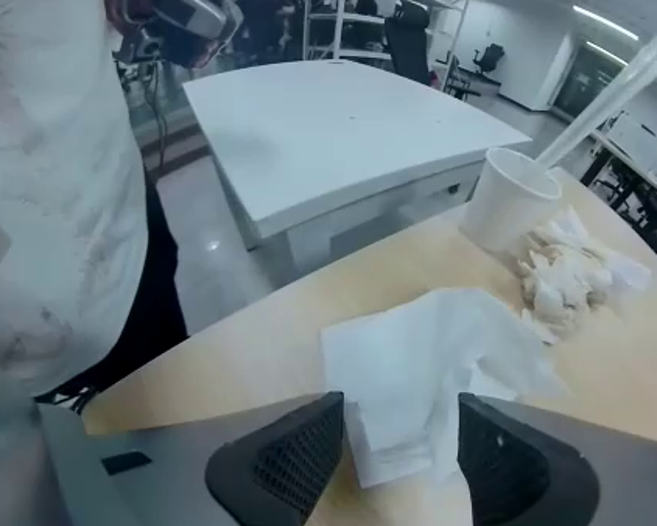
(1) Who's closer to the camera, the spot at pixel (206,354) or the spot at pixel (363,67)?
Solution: spot at pixel (206,354)
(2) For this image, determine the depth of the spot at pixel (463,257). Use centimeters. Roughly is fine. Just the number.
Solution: 17
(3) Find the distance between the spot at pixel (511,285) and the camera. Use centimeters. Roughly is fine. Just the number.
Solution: 15
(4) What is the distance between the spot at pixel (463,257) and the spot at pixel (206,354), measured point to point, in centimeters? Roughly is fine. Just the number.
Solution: 20
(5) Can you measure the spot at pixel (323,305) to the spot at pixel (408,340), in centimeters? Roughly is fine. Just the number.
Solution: 6
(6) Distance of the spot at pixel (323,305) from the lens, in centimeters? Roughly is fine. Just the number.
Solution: 15
